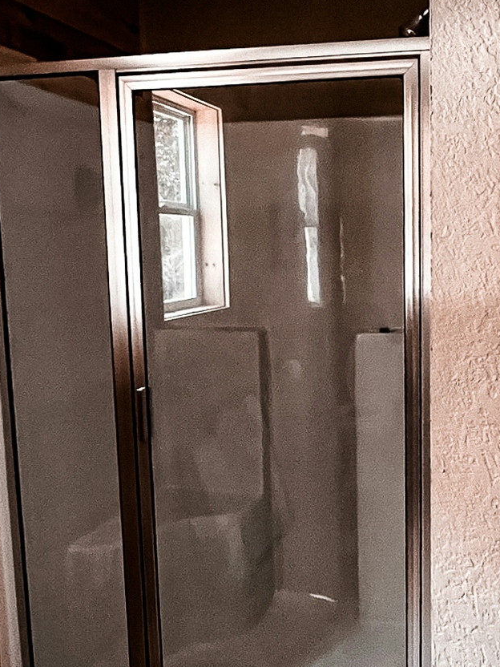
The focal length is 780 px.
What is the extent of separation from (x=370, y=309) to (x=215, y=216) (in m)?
0.46

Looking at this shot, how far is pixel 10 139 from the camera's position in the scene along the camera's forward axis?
208cm

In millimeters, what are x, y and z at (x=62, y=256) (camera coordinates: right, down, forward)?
(-461, -193, 2104)

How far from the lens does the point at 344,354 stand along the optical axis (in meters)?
1.98

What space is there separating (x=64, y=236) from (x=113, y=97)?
38cm

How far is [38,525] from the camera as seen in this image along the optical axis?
2200mm

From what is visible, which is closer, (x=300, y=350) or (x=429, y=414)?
(x=429, y=414)

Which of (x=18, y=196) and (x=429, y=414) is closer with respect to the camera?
(x=429, y=414)

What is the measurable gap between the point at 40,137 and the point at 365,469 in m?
1.17

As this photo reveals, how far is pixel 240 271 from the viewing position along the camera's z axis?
203 centimetres

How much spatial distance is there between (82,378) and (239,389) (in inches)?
16.1

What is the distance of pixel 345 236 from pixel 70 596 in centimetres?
123

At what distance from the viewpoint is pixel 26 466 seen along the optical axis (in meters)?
2.19

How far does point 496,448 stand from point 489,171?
461mm

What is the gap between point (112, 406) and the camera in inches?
82.2

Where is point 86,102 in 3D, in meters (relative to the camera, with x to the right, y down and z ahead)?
(-0.37, -0.55, 1.97)

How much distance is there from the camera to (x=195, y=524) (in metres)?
2.13

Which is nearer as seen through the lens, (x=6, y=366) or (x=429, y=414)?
(x=429, y=414)

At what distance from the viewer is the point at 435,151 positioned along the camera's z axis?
1.25 metres

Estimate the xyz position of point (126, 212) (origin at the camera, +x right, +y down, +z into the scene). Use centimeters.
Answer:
(-28, -29, 196)

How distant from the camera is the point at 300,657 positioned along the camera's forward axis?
2071 mm
